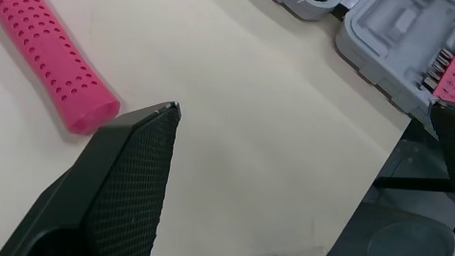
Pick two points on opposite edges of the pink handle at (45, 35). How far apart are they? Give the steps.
True span ≈ 2.1 cm
Endpoints: (21, 53), (61, 24)
Span in pixels = sqrt((61 - 21)^2 + (53 - 24)^2) = 49 px
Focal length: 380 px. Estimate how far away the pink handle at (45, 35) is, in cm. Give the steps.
Distance = focal length * true span / span in pixels = 380 * 2.1 / 49 = 16.3 cm
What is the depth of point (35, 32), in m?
0.169
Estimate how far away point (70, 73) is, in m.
0.163
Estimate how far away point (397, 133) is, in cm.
22.1
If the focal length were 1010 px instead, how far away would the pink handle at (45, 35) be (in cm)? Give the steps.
Distance = focal length * true span / span in pixels = 1010 * 2.1 / 49 = 43.3 cm
